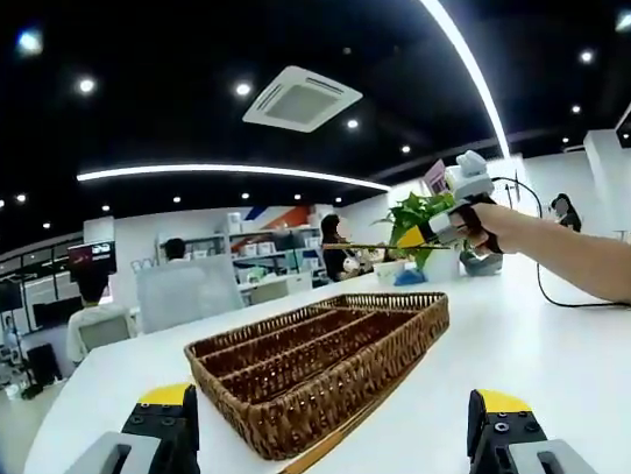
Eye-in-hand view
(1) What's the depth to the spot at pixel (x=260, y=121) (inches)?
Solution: Roughly 95.2 in.
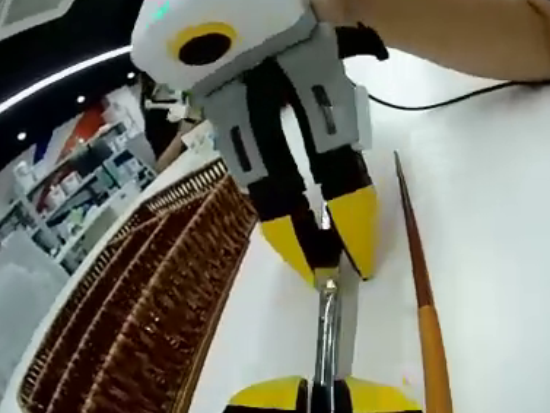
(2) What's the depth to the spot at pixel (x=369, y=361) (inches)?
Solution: Roughly 4.5 in.
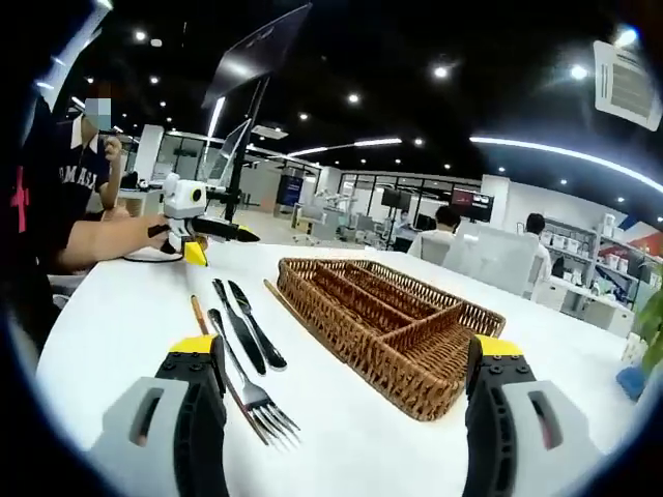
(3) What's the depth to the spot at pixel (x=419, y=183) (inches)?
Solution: Roughly 205.2 in.
